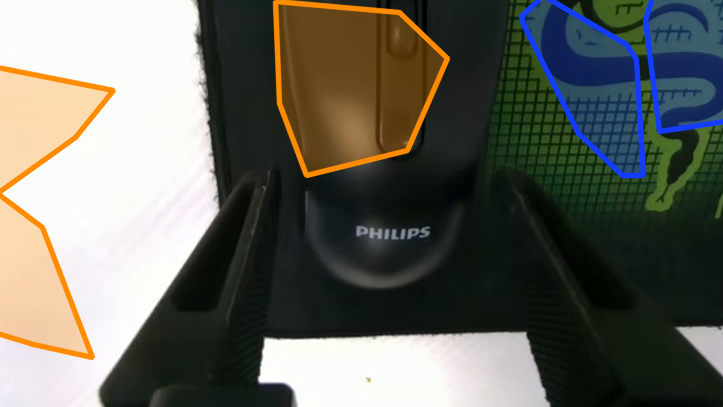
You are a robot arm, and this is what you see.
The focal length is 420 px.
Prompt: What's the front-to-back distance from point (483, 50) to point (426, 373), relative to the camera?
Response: How much farther point (426, 373) is than point (483, 50) from the camera: 0.081 m.

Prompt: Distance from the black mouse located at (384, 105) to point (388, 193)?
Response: The straight-line distance between point (388, 193) and the black mouse located at (384, 105) is 0.022 m.

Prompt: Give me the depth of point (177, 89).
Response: The depth at point (177, 89) is 0.130 m.

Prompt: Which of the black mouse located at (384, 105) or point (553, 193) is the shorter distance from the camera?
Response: Of the black mouse located at (384, 105) and point (553, 193), the camera is closer to the black mouse located at (384, 105).

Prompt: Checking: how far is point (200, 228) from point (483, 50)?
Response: distance from point (200, 228) to point (483, 50) is roughly 0.110 m

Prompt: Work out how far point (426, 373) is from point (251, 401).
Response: Point (251, 401) lies at a distance from point (426, 373) of about 0.133 m.

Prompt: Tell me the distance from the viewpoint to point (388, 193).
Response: The camera sees point (388, 193) at a depth of 0.108 m.

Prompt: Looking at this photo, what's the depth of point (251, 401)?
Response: Relative to the camera, point (251, 401) sits at a depth of 0.065 m.

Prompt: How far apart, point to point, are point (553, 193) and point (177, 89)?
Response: Measured in 3D, the distance from point (553, 193) to point (177, 89) is 0.133 m.

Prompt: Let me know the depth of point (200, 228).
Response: Point (200, 228) lies at roughly 0.149 m from the camera.

